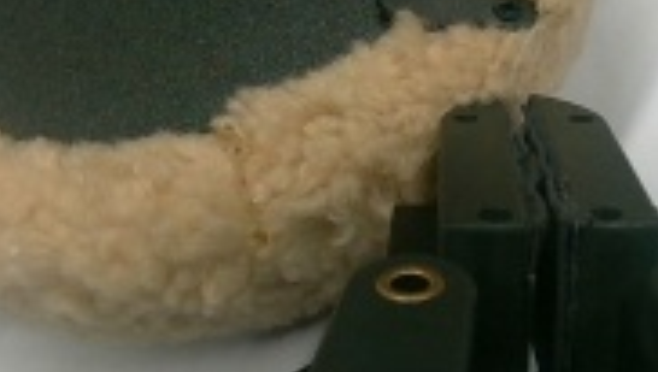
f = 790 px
Which is nearest the camera out of the spot at pixel (189, 9) and the spot at pixel (587, 352)? The spot at pixel (587, 352)
how about the spot at pixel (88, 308), is it farther than 6 cm from the camera
(yes/no) Yes
I'd like the distance from the camera to the spot at pixel (620, 355). (Unit: cm) 7.6 cm
Depth reading at the spot at pixel (88, 272)? (Unit: cm) 9.2 cm
What's the range from the camera to the spot at pixel (211, 30)? (Unit: cm) 10.3 cm
What's the straight distance from the spot at pixel (620, 355) over to the spot at pixel (189, 9)? (Unit: cm) 6.8 cm
Checking: how far is the spot at pixel (573, 323) from my camera right now? (Unit: cm) 7.7 cm
